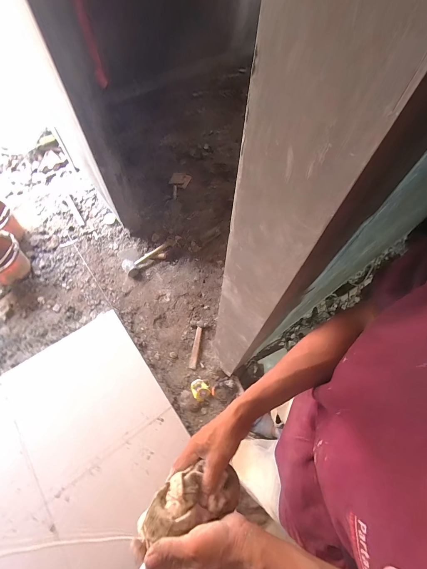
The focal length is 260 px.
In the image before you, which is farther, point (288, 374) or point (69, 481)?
point (69, 481)

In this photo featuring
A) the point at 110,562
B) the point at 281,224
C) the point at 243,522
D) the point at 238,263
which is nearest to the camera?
the point at 281,224

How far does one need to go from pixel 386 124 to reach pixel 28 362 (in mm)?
1660

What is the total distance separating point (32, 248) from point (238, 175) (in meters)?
1.911

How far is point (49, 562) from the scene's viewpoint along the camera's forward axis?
3.335 ft

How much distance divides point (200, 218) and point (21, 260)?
3.935ft

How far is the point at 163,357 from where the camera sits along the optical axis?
1.385m

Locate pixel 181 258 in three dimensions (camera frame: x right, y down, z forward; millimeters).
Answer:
(-207, -171, 1685)

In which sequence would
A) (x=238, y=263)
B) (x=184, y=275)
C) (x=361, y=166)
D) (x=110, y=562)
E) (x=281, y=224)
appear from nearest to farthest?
(x=361, y=166)
(x=281, y=224)
(x=238, y=263)
(x=110, y=562)
(x=184, y=275)

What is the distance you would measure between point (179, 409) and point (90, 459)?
1.387 ft

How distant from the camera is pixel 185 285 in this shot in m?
1.572

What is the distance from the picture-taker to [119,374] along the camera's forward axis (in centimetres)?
129.4

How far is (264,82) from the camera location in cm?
22.1

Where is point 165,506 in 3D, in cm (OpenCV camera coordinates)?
(-6.6, 30.4, 35.5)

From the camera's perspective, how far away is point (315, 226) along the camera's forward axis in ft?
0.858

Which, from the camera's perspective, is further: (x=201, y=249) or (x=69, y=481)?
(x=201, y=249)

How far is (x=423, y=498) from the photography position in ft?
0.574

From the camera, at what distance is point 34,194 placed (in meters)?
2.060

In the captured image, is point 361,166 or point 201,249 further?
point 201,249

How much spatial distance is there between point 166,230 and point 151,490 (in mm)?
1422

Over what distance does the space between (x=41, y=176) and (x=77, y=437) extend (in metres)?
2.075

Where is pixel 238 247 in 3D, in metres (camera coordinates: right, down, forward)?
(0.041, -0.062, 0.429)

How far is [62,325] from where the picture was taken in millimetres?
1455
